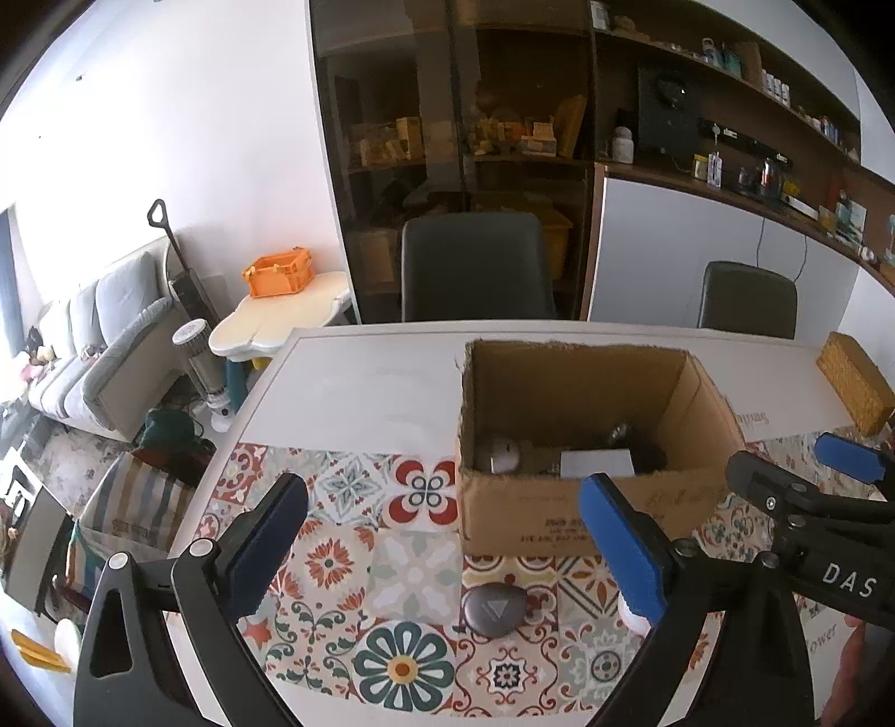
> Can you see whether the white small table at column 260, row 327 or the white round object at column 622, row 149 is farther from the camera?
The white small table.
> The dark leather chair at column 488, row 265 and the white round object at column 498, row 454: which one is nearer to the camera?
The white round object.
